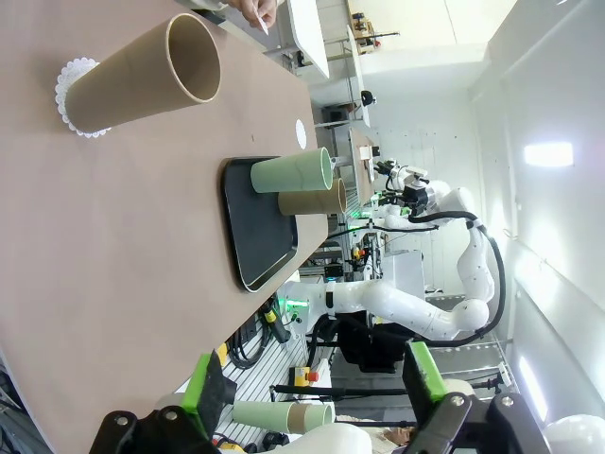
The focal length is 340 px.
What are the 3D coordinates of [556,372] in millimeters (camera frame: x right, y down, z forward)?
(2505, 1383, 2467)

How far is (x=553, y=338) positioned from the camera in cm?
264.4

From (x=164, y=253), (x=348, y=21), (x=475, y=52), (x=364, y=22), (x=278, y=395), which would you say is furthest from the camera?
(x=364, y=22)

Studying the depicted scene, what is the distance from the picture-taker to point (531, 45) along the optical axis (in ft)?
7.880

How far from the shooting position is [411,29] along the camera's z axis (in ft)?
15.397

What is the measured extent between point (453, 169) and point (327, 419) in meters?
5.500

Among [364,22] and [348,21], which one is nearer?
[348,21]

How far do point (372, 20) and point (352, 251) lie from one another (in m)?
4.262

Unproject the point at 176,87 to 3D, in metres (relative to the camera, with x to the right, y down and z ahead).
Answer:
(-0.101, -0.116, 0.249)

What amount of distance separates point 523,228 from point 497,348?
5.826 feet

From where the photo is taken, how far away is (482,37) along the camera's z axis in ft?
14.455

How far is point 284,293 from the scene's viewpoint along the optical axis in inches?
46.41

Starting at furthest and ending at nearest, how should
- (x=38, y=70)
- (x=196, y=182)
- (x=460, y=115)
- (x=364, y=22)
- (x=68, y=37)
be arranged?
1. (x=460, y=115)
2. (x=364, y=22)
3. (x=196, y=182)
4. (x=68, y=37)
5. (x=38, y=70)

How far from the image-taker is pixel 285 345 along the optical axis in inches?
46.50

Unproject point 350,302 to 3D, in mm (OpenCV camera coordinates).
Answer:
(170, 244, 1145)

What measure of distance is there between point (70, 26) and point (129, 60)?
0.152 metres

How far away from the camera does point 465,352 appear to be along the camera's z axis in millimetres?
4165

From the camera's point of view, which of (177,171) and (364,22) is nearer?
(177,171)

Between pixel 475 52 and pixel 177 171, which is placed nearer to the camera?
pixel 177 171

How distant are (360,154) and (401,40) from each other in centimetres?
352.4

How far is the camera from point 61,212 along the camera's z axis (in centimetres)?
28.7

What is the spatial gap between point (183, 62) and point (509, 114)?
4.366m

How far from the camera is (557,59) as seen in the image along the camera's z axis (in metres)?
2.020
